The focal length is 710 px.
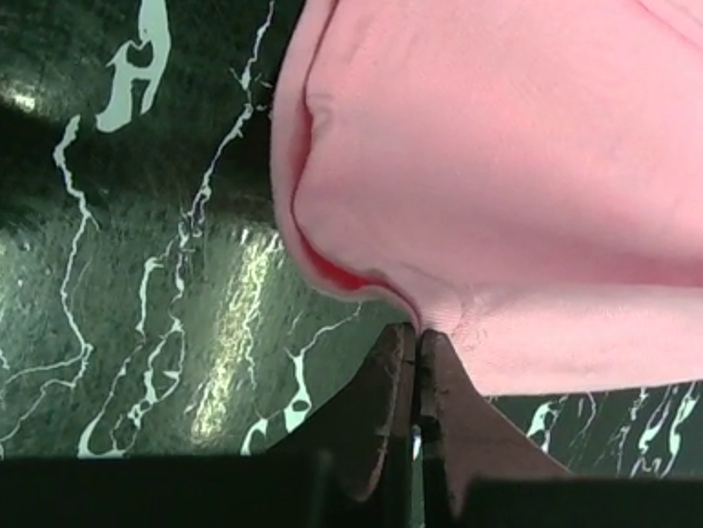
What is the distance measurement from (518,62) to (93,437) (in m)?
0.191

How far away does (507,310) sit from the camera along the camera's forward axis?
17.1 cm

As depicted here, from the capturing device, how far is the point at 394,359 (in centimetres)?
12.3

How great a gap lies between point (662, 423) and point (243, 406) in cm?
32.0

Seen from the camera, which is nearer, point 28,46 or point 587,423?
point 28,46

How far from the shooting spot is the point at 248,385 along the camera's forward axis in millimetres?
239

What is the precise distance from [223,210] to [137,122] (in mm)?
36

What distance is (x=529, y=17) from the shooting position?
0.256 m

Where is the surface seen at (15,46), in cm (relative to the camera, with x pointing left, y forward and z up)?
(7.6, 16.9, 5.0)

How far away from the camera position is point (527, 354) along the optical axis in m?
0.191

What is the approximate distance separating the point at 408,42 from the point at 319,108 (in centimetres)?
4.1

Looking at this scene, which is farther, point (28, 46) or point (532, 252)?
point (532, 252)

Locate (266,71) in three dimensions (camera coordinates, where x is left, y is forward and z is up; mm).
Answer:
(24, 207, 55)

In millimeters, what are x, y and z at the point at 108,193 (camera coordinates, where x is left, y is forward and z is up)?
(63, 192, 18)

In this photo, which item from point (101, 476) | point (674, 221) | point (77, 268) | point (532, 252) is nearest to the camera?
point (101, 476)

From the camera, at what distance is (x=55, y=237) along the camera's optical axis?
18.9cm

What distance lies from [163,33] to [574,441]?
0.306m

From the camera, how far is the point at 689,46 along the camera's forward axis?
0.323m

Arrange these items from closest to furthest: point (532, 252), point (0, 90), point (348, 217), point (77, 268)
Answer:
1. point (0, 90)
2. point (77, 268)
3. point (348, 217)
4. point (532, 252)

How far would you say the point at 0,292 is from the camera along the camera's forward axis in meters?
0.185

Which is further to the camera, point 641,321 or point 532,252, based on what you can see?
point 532,252

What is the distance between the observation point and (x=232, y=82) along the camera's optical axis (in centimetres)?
20.2

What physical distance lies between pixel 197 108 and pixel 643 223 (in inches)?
9.47
